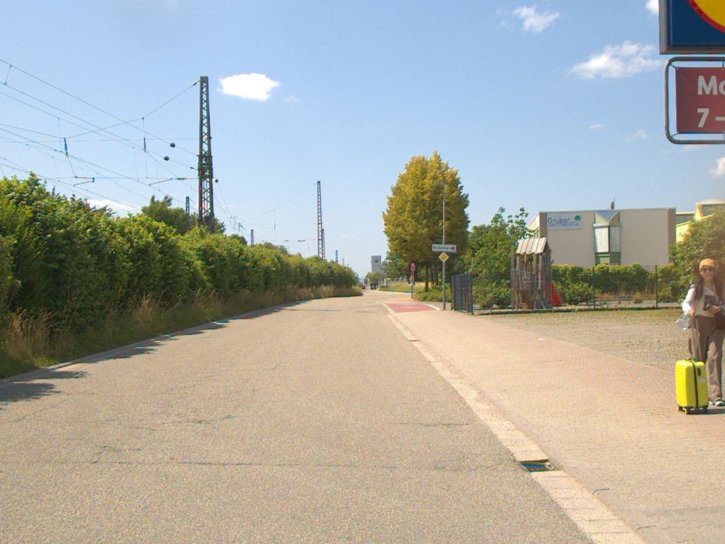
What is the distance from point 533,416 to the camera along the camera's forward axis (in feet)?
32.8

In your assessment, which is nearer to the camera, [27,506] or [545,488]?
[27,506]

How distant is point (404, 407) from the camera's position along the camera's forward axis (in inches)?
429

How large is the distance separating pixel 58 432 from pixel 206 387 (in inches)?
149

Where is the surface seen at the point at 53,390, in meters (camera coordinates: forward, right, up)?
(12.29, -4.28, -1.56)

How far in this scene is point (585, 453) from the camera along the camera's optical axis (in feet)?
25.4

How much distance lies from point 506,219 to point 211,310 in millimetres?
37413

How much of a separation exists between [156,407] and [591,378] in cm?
620

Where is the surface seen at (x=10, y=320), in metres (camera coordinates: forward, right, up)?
(15.33, -6.07, -0.81)

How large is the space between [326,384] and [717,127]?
6366 mm

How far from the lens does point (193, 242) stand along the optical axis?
38.3 metres

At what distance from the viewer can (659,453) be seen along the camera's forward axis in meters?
7.58

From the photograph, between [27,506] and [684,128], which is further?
[684,128]

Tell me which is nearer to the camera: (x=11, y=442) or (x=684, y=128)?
(x=11, y=442)

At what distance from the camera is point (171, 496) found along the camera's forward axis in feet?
20.6

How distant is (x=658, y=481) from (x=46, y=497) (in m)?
4.45

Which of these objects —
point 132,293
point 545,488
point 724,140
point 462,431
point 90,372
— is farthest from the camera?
point 132,293

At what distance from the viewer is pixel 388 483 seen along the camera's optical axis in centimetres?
680

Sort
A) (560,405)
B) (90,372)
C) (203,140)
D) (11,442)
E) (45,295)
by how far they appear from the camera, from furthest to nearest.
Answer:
(203,140) > (45,295) > (90,372) > (560,405) > (11,442)

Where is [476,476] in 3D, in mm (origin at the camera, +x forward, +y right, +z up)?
(7029, 902, -1555)

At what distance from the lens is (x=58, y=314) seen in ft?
60.8

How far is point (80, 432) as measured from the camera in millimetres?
9004

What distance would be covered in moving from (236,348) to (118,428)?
36.1ft
